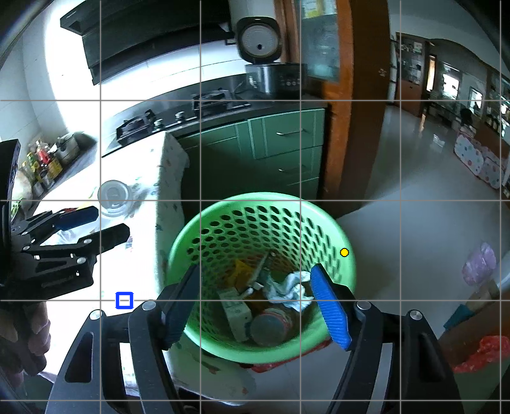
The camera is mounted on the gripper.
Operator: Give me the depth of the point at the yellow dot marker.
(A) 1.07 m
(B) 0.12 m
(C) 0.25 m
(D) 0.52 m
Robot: C
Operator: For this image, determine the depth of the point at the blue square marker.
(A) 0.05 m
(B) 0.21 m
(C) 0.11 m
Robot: B
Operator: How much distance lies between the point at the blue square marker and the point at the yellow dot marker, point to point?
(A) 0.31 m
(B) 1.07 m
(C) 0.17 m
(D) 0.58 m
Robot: A
